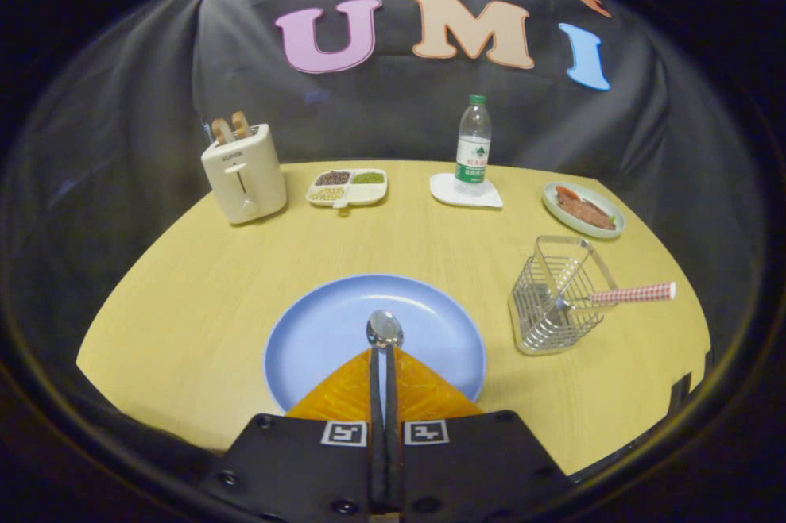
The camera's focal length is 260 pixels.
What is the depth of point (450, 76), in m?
0.523
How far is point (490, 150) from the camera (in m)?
0.659
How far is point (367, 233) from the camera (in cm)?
40.4
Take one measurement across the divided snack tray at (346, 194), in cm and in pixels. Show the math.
Real span ~ 16.0 cm
Edges: (308, 189), (387, 187)
Span in the image = sqrt((387 - 308)**2 + (189 - 187)**2) = 79 px
